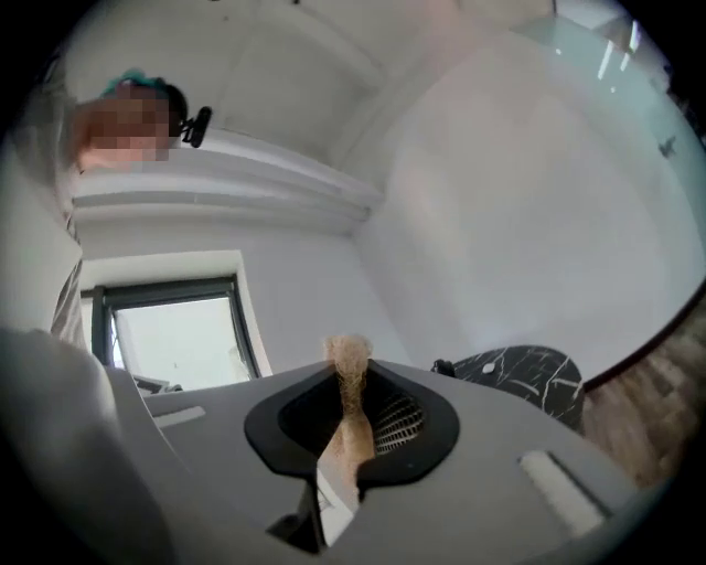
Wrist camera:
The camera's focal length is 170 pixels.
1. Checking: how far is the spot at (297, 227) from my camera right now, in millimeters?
~1202 mm
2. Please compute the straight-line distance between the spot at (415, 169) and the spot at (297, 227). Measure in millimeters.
~980 mm
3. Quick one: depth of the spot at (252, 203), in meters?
~0.835 m
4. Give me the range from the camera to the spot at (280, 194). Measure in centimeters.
~86.0 cm
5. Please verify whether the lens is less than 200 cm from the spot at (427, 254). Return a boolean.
true
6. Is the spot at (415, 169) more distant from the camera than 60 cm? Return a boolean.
true
